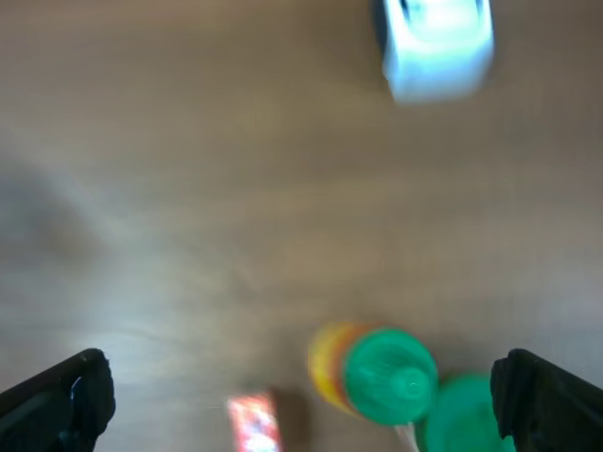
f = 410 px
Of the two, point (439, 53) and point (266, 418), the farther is point (439, 53).
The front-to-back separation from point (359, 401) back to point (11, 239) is 9 cm.
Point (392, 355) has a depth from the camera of 26 cm.
